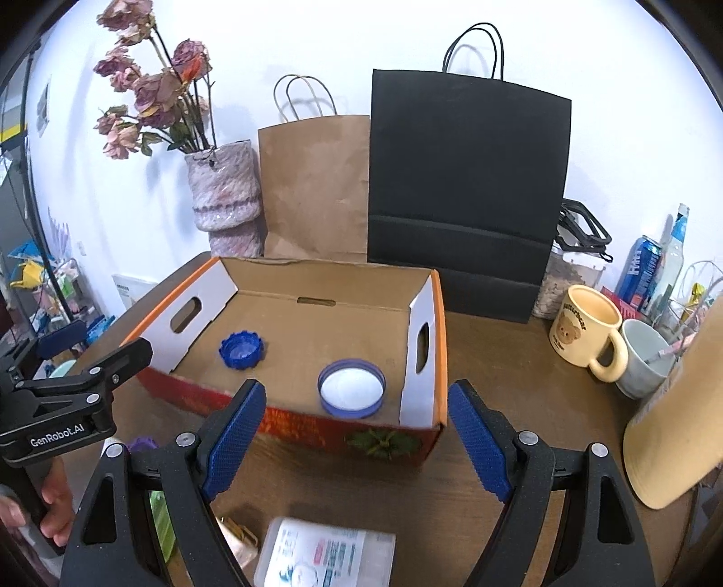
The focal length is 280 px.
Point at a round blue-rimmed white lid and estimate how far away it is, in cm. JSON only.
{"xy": [351, 393], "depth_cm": 26.7}
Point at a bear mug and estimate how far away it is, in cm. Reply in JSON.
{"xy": [585, 337], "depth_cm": 25.9}
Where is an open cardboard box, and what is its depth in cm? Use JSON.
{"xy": [424, 307], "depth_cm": 31.9}
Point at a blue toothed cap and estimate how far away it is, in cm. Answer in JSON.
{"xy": [241, 350], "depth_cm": 30.3}
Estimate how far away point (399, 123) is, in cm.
27.6
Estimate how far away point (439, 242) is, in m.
0.34
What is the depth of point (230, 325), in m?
0.36
